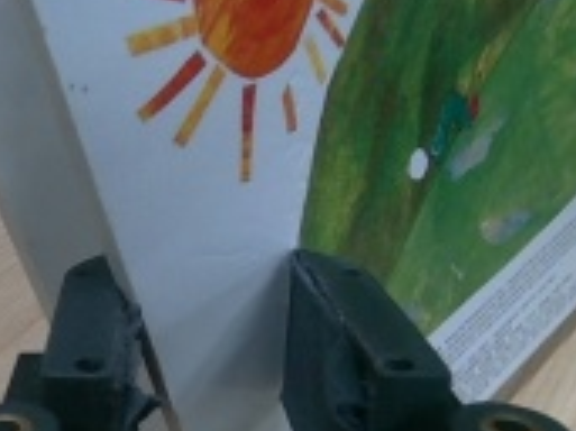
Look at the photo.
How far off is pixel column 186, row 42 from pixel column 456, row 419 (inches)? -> Straight line: 2 in.
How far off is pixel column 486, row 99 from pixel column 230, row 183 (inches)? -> Straight line: 3 in.
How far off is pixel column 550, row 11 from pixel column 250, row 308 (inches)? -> Straight line: 4 in.
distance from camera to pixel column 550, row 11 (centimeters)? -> Roughly 16 cm from the viewpoint.
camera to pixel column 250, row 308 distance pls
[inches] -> 4 in from the camera.
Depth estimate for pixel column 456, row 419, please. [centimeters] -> It's roughly 7 cm from the lens.
